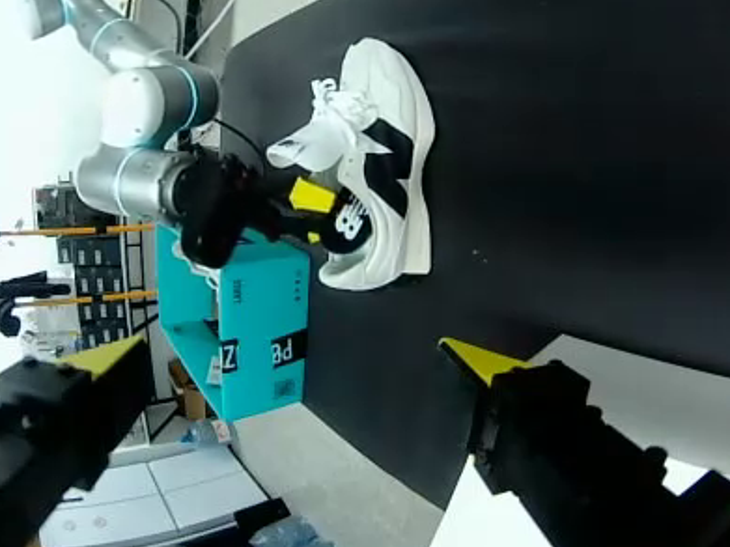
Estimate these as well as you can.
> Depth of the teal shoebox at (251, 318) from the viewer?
57.7 cm
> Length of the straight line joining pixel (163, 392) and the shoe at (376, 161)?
390.4 cm
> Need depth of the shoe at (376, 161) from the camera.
39.2 cm
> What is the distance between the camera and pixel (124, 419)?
8.2 cm
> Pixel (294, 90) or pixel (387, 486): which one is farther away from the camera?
pixel (387, 486)
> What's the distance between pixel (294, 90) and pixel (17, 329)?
265.3 cm
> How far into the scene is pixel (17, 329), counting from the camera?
188.1 cm
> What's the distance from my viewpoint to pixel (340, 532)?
210.9 cm
